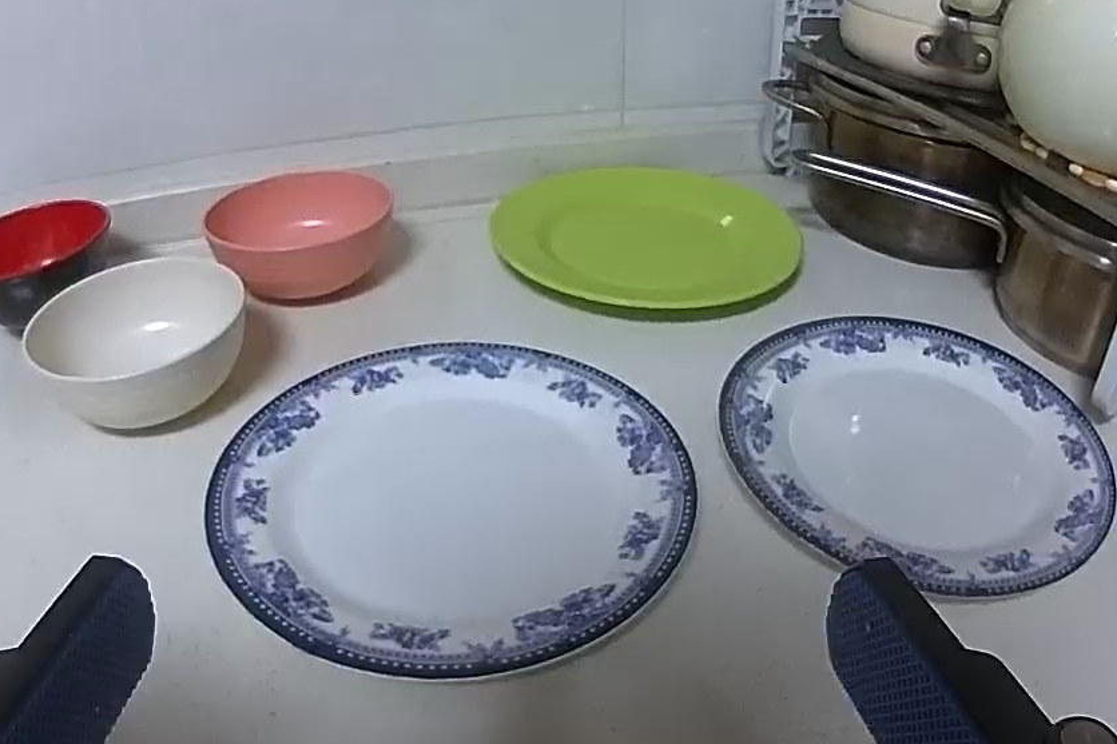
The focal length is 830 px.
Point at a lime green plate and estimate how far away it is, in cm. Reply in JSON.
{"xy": [629, 238], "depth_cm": 55.7}
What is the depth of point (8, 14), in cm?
47.8
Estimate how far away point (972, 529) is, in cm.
31.0
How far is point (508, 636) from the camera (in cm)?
27.5
